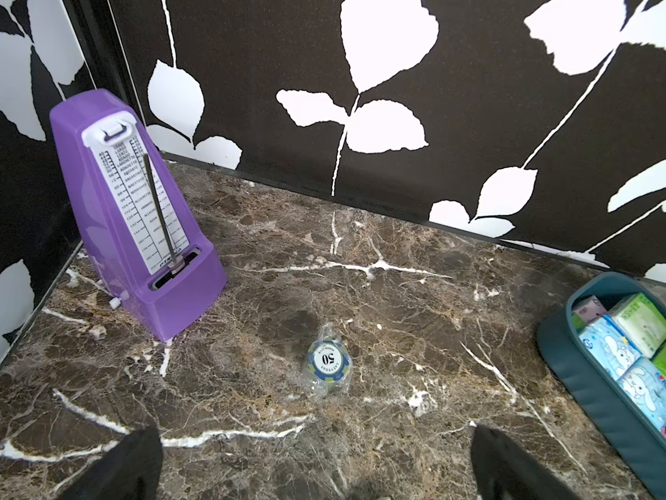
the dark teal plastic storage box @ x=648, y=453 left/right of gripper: Right
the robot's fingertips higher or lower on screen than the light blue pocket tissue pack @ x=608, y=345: Lower
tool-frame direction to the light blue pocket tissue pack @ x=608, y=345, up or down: Down
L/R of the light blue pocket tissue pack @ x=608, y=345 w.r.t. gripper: Right
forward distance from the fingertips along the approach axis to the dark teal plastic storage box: 13 centimeters
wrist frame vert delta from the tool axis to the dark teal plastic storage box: Down by 21 centimeters
